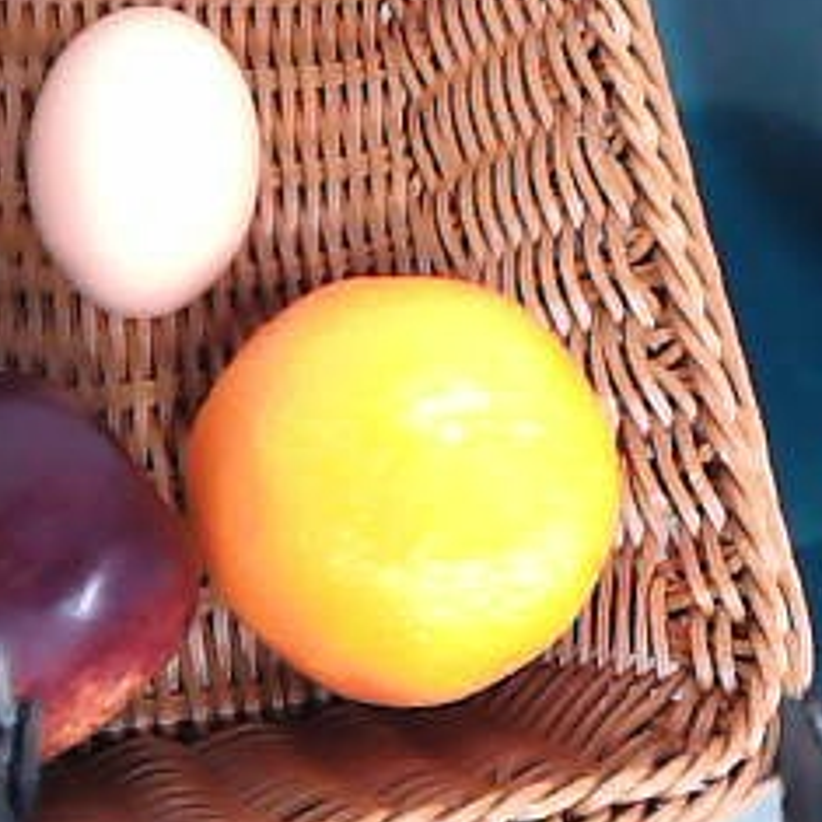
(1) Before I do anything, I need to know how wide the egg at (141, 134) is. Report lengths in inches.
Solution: 1.7in
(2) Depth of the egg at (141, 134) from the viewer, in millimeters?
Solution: 290mm
